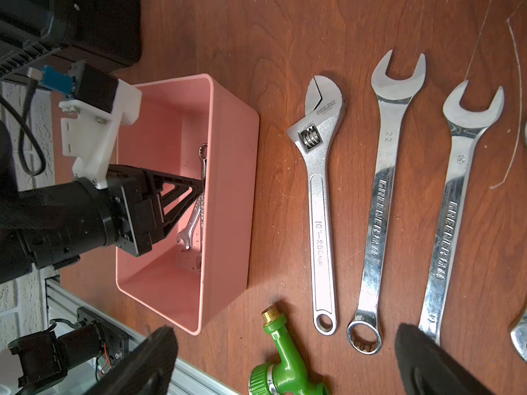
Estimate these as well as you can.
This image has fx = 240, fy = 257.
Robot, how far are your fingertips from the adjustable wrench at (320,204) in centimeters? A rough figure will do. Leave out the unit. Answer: 16
